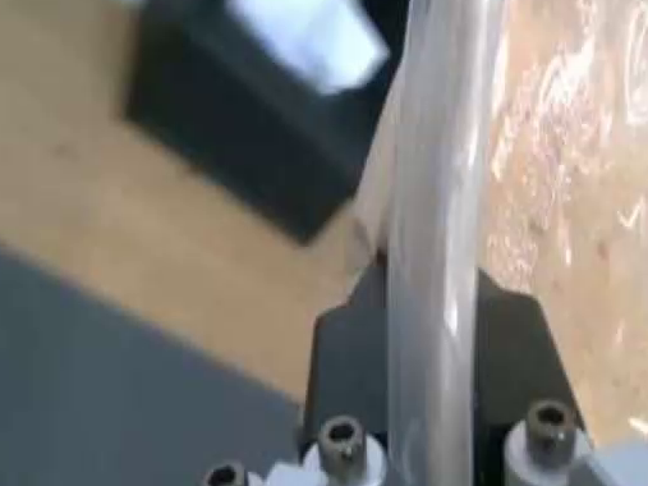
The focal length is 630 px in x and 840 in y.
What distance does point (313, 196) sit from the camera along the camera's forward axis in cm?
55.3

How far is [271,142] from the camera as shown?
0.514 m

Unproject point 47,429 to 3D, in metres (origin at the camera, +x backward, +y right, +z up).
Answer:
(-0.331, -0.142, -0.073)

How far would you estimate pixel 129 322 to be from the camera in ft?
1.291

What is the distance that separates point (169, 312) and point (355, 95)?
21.7 cm

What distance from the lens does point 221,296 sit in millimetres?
462

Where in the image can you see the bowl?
(624, 136)

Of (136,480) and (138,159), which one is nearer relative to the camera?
(136,480)

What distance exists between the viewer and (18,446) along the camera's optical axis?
0.317 meters

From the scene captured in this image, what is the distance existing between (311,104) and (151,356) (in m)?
0.195

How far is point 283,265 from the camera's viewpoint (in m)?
0.526

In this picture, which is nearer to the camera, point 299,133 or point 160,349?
point 160,349

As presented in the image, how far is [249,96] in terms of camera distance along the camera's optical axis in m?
0.487

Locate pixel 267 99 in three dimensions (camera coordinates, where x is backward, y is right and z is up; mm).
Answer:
(-489, -42, 82)

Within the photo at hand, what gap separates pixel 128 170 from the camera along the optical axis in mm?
451

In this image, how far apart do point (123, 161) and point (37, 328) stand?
128 mm

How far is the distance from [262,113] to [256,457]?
0.200 m
